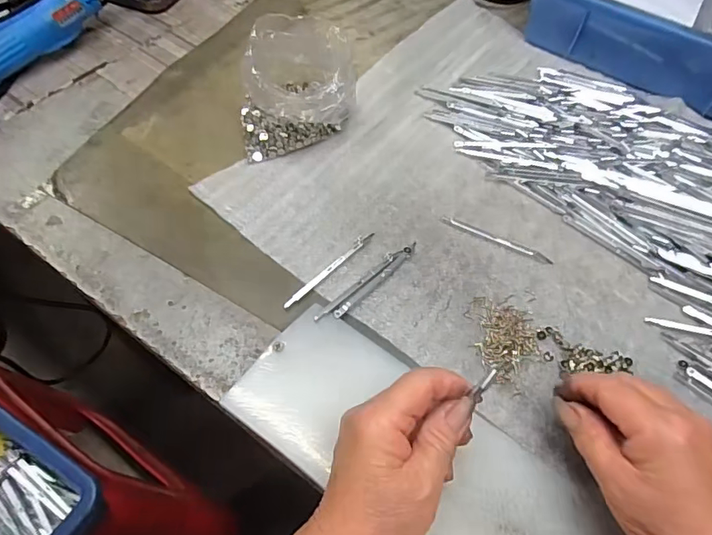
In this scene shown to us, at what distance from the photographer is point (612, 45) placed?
19.50 inches

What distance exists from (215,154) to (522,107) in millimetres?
281

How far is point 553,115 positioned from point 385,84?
0.538 ft

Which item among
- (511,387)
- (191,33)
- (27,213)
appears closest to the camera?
(511,387)

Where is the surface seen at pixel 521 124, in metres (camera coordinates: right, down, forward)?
(0.151, -0.131, 0.442)

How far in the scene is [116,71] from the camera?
470mm

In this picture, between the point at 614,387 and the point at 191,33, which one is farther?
the point at 191,33

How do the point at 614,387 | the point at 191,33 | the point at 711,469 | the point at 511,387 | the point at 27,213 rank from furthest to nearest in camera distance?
the point at 191,33
the point at 27,213
the point at 511,387
the point at 614,387
the point at 711,469

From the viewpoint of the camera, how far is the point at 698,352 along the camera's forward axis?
349 millimetres

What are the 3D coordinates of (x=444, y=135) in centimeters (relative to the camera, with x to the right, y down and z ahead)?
(8.3, -12.5, 45.7)

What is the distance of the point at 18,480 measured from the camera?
1.315 ft

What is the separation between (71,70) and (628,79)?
1.845ft

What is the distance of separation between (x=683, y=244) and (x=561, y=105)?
0.161 metres

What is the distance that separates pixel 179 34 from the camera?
1.648 ft

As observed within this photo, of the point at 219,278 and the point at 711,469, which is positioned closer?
the point at 711,469

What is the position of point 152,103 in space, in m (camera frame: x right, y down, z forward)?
(-0.188, -0.152, 0.454)

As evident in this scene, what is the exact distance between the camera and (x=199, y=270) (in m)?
0.370

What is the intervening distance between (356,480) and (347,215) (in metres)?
0.218

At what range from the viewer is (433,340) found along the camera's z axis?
35.1cm

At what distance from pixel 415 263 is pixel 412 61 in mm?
242

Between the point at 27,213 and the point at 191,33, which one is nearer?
the point at 27,213

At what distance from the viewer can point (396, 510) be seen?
232mm

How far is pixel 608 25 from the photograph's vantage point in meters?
0.477
